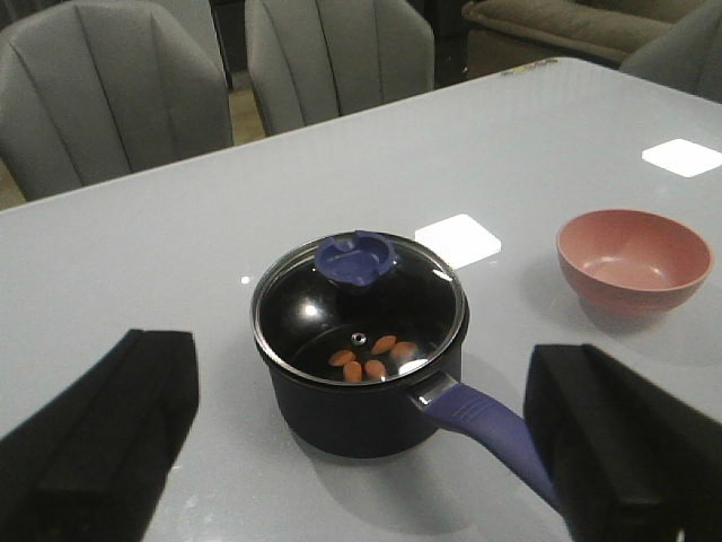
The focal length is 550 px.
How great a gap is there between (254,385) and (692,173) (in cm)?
61.7

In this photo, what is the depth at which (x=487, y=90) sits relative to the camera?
102.0 cm

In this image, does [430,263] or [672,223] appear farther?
[672,223]

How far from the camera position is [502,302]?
1.811ft

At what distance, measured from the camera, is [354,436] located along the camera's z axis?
0.408 meters

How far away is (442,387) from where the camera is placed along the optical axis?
1.248 feet

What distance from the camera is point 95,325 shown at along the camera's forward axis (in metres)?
0.577

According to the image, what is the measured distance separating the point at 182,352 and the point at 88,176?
126.8 centimetres

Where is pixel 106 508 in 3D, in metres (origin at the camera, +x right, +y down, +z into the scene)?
(-0.033, 0.033, 0.071)

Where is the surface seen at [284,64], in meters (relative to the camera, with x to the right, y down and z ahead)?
(-0.178, -0.417, 1.279)

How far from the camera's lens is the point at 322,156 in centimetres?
86.0

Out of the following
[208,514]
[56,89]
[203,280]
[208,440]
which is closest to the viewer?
[208,514]

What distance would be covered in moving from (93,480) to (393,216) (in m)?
0.641

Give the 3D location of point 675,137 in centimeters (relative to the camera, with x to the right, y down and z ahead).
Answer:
(45.7, -15.9, 81.5)

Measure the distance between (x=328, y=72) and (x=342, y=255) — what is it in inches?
41.64

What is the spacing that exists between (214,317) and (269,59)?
2.696 feet

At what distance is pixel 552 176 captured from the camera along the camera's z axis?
29.55 inches

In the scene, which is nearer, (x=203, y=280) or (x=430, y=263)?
(x=430, y=263)

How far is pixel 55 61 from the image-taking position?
113.8cm

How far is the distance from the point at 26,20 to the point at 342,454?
3.748 feet

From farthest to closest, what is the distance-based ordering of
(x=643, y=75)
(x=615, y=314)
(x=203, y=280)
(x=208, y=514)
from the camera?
(x=643, y=75) → (x=203, y=280) → (x=615, y=314) → (x=208, y=514)

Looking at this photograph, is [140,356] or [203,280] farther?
[203,280]

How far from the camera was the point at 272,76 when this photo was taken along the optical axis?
1.233 metres
